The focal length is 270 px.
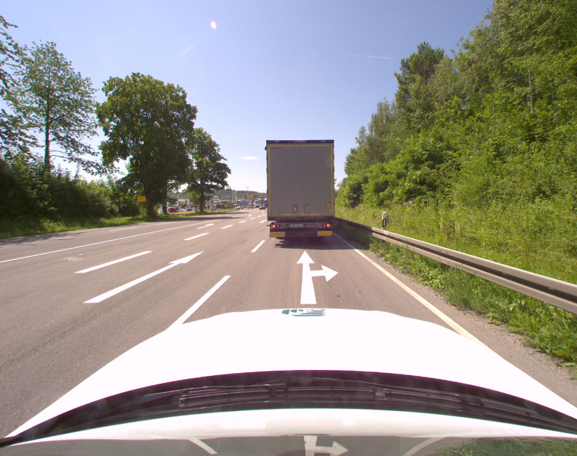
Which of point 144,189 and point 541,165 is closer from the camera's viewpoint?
point 541,165

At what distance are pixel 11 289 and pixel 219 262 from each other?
4013 mm

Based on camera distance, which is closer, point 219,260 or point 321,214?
point 219,260

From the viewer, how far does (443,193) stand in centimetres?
1386

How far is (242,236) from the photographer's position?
46.4 feet

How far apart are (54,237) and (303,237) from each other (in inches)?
526

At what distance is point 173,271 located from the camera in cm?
668

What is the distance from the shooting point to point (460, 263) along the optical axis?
441cm

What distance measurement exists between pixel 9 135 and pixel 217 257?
21012 mm

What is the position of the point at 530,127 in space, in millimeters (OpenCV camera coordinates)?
(10498, -4306, 10958)

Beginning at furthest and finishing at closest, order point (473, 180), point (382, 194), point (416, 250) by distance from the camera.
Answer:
1. point (382, 194)
2. point (473, 180)
3. point (416, 250)

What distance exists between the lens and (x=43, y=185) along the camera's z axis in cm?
2328

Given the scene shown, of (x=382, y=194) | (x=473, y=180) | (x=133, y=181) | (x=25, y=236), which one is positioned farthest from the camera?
(x=133, y=181)

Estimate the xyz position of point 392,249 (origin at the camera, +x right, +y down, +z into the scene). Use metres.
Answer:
(2.85, 0.58, 7.35)

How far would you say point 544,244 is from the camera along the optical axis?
6.13 m

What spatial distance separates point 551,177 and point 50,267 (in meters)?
14.4

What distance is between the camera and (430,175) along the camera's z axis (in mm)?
13931

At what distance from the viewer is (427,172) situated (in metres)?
14.8

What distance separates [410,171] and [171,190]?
4965cm

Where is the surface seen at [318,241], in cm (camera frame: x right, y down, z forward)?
(129, 57, 1165)

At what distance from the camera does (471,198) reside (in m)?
10.8

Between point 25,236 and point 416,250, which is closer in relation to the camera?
point 416,250

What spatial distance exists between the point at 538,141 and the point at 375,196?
16.4 metres
